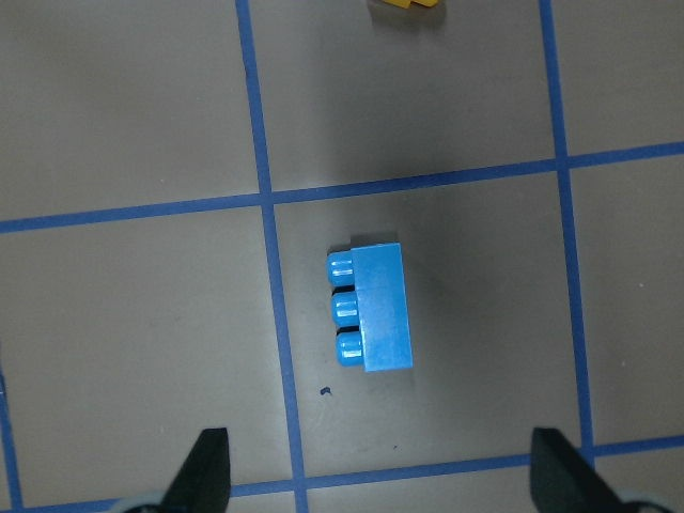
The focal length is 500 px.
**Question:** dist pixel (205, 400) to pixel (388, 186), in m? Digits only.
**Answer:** 0.231

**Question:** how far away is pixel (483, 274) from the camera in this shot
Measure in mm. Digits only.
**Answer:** 405

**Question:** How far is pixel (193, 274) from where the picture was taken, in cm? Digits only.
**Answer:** 40.4

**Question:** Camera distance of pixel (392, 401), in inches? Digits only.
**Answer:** 16.1

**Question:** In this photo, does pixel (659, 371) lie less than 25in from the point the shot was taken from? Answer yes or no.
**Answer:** Yes.

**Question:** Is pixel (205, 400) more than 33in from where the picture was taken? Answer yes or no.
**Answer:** No.

